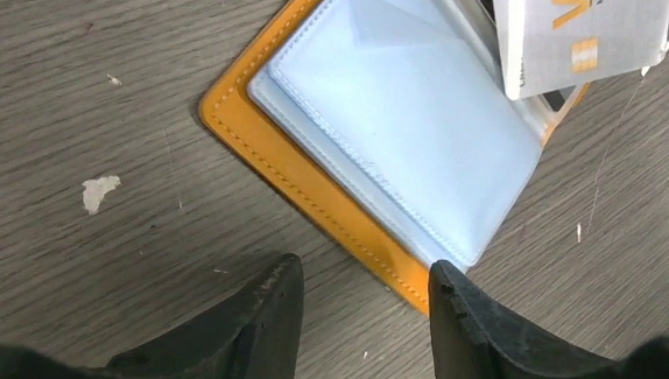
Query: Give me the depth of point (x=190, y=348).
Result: 8.3 cm
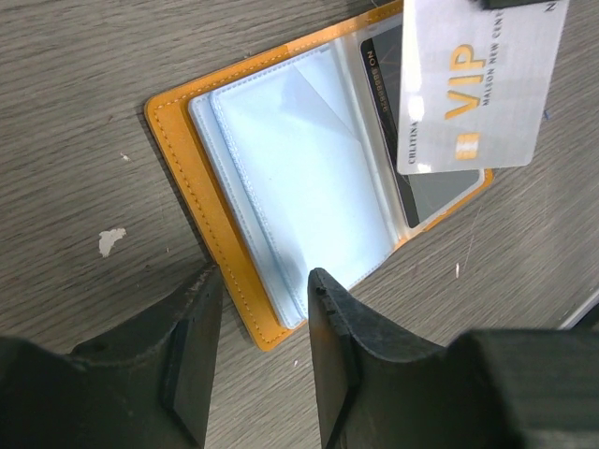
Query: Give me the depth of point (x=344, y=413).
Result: 7.7 cm
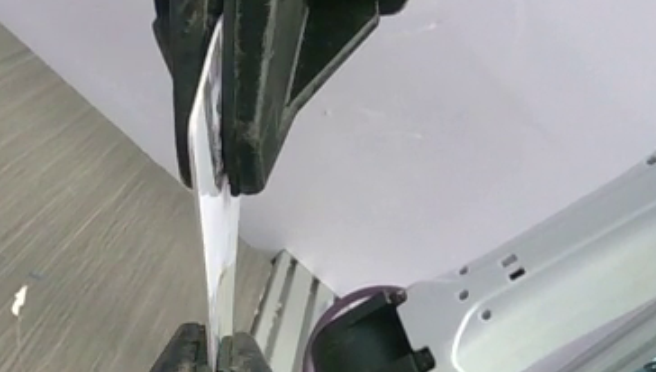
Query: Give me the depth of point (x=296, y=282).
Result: 74.7 cm
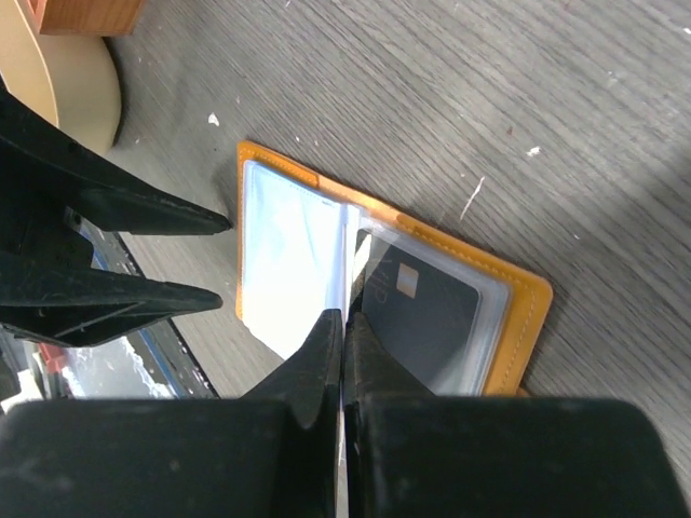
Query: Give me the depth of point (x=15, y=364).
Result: 344.4 cm
